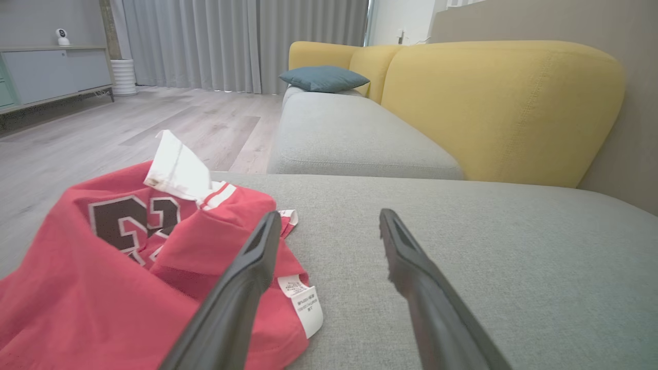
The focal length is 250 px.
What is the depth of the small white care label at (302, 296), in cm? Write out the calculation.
Real span ≈ 5.1 cm
Endpoints: (291, 276), (319, 328)
Span in pixels = √((319 − 291)² + (328 − 276)²) = 59 px
Distance from the camera = focal length × real span / span in pixels = 250 × 5.1 / 59 = 21.6 cm
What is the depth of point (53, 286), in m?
0.172
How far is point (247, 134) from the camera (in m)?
1.850
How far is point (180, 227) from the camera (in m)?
0.162
